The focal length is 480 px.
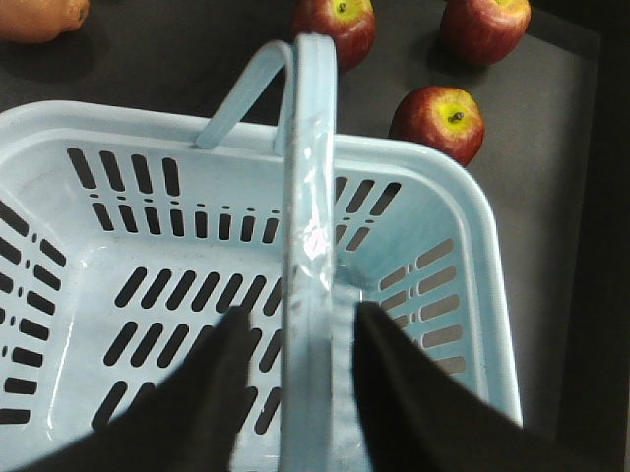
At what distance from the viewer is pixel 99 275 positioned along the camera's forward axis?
0.367 metres

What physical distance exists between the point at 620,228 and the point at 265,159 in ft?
1.048

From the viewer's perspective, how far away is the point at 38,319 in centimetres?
32.3

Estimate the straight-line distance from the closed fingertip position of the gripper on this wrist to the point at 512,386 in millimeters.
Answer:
142

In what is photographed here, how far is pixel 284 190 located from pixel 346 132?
0.339m

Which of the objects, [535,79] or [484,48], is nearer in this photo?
[484,48]

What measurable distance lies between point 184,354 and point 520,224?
0.317 metres

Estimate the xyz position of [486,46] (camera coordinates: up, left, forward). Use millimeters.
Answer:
(160, -172, 459)

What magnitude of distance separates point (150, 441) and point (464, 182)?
0.239 metres

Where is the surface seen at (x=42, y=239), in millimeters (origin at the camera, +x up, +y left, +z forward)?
(-14, 165, 310)

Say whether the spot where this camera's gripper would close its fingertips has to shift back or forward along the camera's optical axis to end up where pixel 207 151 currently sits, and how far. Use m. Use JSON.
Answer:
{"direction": "forward", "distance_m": 0.148}

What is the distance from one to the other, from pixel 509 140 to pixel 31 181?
16.51 inches

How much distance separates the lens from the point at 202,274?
38.2 cm

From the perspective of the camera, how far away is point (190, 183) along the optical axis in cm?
29.5

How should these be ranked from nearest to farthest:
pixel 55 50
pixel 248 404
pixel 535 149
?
pixel 248 404
pixel 55 50
pixel 535 149

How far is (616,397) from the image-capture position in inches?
13.42

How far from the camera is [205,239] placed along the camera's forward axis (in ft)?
1.228

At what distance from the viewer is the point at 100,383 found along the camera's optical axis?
34.2 cm

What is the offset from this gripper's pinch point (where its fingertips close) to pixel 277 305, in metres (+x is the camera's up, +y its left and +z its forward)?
(-0.040, 0.021, 0.260)

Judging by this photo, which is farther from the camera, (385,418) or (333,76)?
(333,76)

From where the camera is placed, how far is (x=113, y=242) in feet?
1.220

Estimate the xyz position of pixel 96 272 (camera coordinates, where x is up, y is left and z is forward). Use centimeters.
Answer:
(-4.2, 15.5, 36.7)

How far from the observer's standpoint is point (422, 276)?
1.022 feet

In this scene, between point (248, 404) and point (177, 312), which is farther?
point (177, 312)

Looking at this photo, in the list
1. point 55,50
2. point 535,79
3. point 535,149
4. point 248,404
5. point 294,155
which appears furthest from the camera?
point 535,79

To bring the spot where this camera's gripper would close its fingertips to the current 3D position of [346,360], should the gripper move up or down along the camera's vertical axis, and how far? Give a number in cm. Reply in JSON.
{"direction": "down", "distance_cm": 7.6}

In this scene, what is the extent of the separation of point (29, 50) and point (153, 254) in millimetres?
225
